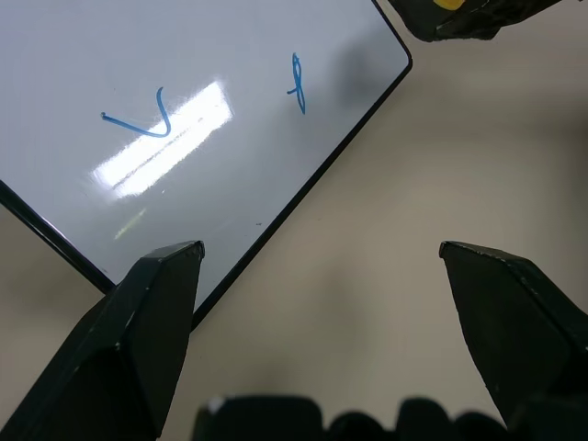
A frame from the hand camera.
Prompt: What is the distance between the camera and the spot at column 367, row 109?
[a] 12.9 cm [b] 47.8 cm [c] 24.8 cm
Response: c

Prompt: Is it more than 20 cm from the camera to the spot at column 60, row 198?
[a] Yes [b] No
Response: b

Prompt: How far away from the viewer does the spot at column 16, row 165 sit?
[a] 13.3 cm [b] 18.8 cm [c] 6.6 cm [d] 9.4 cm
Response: a

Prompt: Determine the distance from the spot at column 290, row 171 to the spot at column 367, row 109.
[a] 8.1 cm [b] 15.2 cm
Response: a

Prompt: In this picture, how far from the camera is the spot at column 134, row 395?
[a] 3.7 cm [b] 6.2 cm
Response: b

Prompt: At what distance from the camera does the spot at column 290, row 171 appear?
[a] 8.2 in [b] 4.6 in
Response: a

